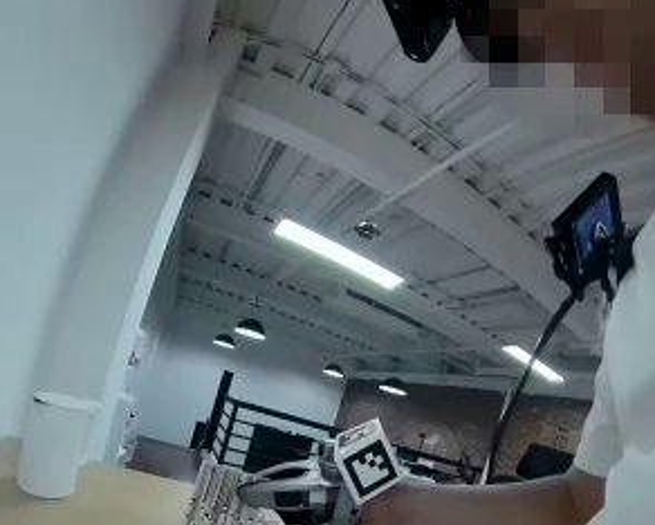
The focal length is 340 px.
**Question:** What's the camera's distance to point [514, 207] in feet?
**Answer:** The z-distance from the camera to point [514, 207] is 8.9 ft.

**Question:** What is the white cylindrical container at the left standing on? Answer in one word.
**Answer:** Table

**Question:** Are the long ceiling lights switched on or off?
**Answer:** The long ceiling lights are switched on.

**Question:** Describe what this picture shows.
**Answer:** A tilted view of an indoor space with a high white beamed ceiling, lit lamps, a brick wall and black railing in the background, a white container on a pale table at the left, and a person in a white top at the right beside a device with a black-and-white square marker.

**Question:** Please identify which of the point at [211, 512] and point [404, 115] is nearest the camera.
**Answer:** Between the point at [211, 512] and point [404, 115], the one more in the foreground is the point at [211, 512].

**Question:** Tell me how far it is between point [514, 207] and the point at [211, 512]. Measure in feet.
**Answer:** Taking depth into account, point [514, 207] and the point at [211, 512] are 9.8 ft apart.

